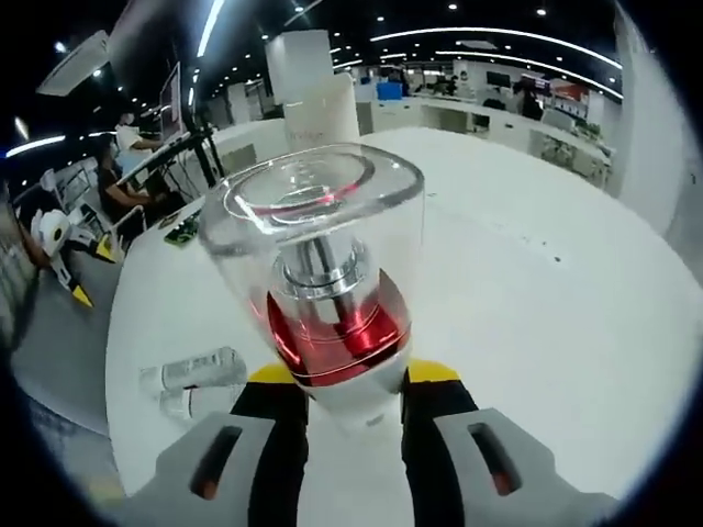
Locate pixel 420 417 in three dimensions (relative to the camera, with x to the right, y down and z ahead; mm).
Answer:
(22, 53, 63)

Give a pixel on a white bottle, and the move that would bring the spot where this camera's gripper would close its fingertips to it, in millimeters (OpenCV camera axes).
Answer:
[330,296], offset (-17, -46, -73)

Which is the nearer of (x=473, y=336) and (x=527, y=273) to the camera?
(x=473, y=336)

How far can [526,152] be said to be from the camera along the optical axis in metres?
1.408

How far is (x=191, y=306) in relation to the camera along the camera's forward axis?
0.231 meters

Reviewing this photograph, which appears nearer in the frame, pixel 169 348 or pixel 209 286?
pixel 169 348

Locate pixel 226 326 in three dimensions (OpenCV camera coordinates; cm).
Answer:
(-13.1, 7.0, 20.8)

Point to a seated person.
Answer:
(112,180)

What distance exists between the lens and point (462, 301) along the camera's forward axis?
7.96 inches

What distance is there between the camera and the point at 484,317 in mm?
184

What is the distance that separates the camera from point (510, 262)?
0.229m

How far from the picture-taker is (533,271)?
213 mm

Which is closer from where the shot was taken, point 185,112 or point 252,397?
point 252,397

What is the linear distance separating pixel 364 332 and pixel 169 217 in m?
0.649

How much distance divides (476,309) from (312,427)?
0.173 meters

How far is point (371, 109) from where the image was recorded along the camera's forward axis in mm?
2510

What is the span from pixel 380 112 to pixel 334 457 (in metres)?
3.057

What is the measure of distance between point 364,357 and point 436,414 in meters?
0.035

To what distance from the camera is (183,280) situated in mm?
270
